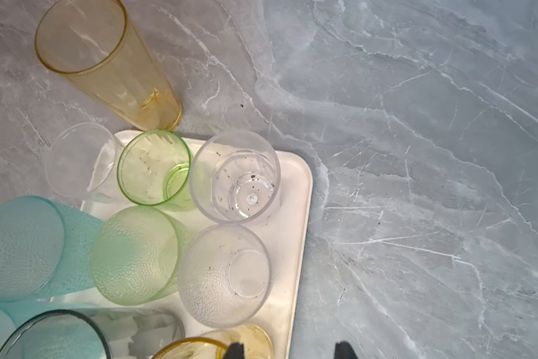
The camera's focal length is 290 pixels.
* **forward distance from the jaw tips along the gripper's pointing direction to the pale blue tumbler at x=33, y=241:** 13.3 cm
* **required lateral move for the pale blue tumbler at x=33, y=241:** left
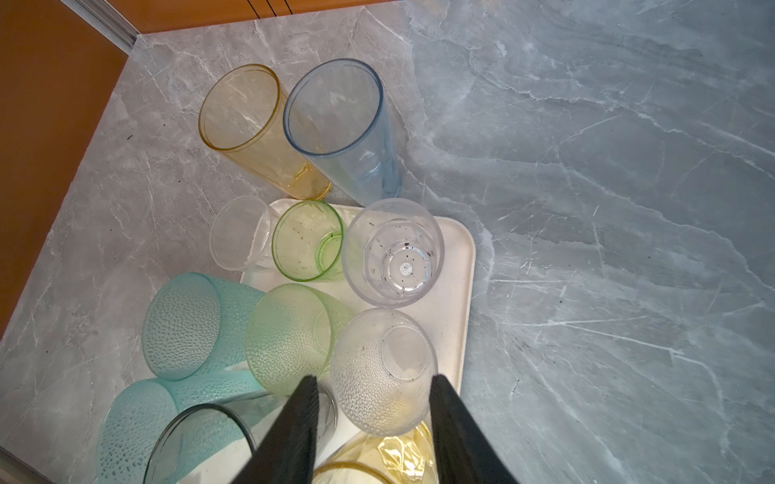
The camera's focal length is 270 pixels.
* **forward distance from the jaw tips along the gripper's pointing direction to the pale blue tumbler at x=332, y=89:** 20.0 cm
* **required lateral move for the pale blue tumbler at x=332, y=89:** left
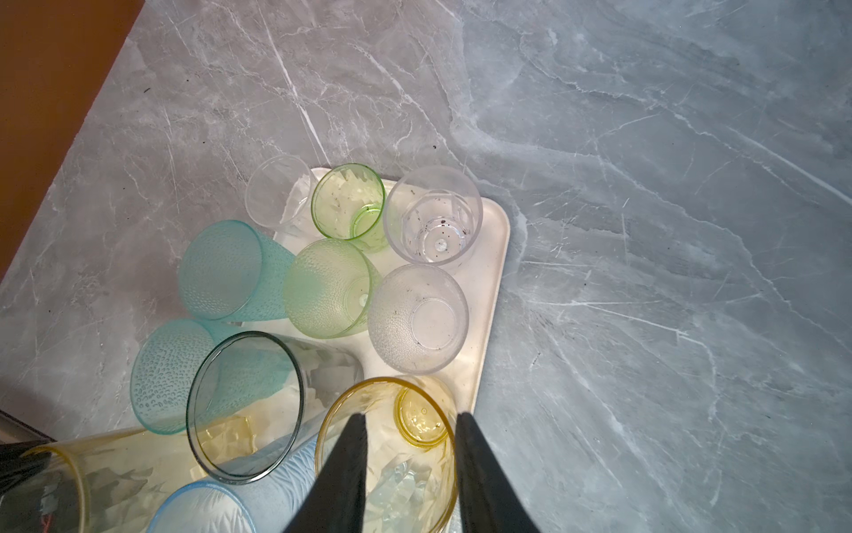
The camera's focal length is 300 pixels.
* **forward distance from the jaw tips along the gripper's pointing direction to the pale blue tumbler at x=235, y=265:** 15.5 cm
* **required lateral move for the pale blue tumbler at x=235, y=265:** left
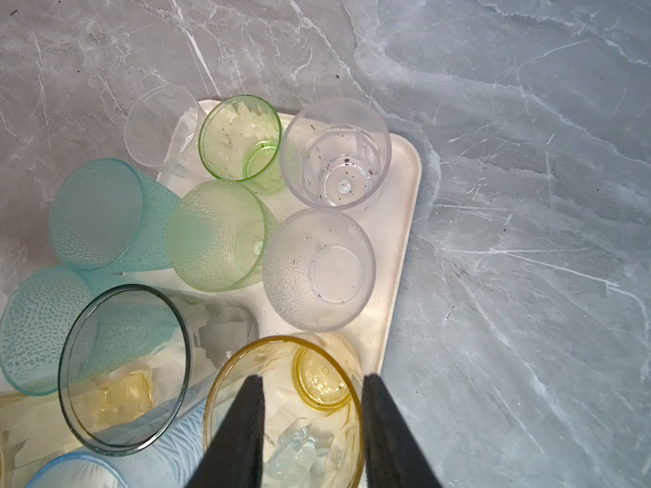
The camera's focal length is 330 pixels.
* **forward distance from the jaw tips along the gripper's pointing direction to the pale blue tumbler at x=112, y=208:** 15.1 cm
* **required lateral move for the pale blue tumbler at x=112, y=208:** left
